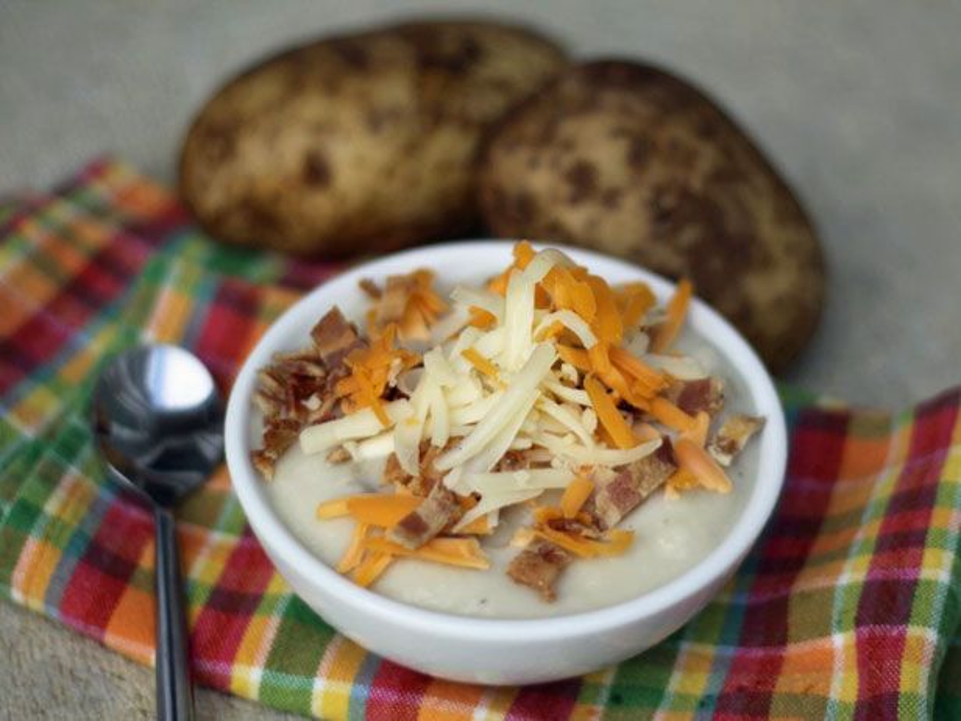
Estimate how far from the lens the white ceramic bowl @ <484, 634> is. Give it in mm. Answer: It's 386 mm away.
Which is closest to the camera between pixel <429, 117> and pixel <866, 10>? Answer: Going with pixel <429, 117>.
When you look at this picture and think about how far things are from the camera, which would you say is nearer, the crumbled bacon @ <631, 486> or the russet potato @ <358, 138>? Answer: Looks like the crumbled bacon.
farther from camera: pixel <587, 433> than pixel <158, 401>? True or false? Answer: False.
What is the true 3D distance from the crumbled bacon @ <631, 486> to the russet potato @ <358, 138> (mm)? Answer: Roughly 177 mm in a straight line.
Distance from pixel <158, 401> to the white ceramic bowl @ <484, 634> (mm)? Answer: The distance is about 136 mm.
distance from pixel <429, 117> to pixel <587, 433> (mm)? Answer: roughly 169 mm
